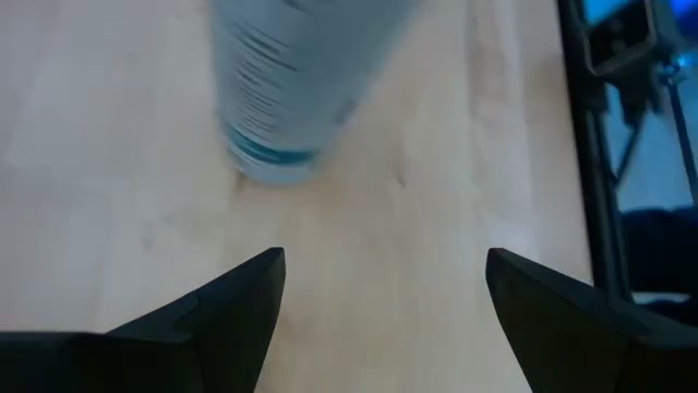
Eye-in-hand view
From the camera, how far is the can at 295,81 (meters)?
I'd say 0.10 m.

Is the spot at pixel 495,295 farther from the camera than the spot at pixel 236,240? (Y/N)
N

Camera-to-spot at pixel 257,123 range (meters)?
The camera is 0.13 m from the spot at pixel 257,123.

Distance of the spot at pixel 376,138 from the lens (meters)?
That's 0.21 m.

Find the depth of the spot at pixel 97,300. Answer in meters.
Depth: 0.15 m.

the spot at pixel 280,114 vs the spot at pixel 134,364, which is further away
The spot at pixel 280,114, I'd say.

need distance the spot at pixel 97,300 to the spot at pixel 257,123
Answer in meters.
About 0.11 m apart.

